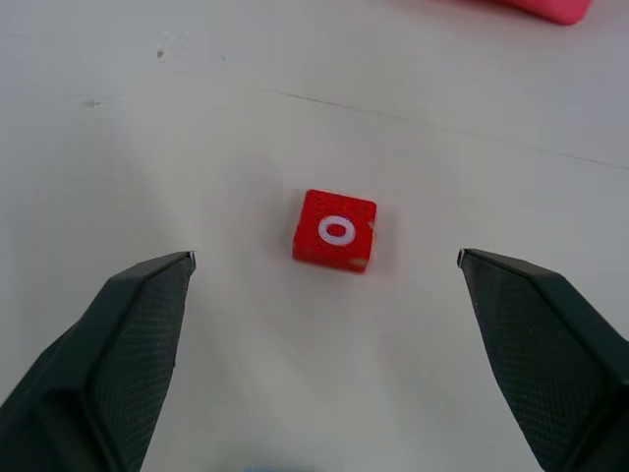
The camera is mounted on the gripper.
Prompt: Please report the distance between the lens and the point at (266, 251).
(a) 10 cm
(b) 18 cm
(c) 32 cm
(d) 5 cm
Response: b

Prompt: Answer this for the image: the point at (474, 253) closer to the camera than the point at (264, 252)?
(a) No
(b) Yes
Response: b

Prompt: Estimate the real-world distance between the red block at (335, 229) and the point at (356, 228). A rough figure will do.
Response: 1 cm

Prompt: Camera-to-red block at (335, 229) range?
(a) 4 cm
(b) 17 cm
(c) 9 cm
Response: b

Prompt: For this image, is the point at (483, 269) less than 20 cm away from the camera?
(a) Yes
(b) No
Response: a

Prompt: How long would a straight line from the point at (481, 279) to the point at (264, 252) be?
(a) 21 cm
(b) 44 cm
(c) 10 cm
Response: c

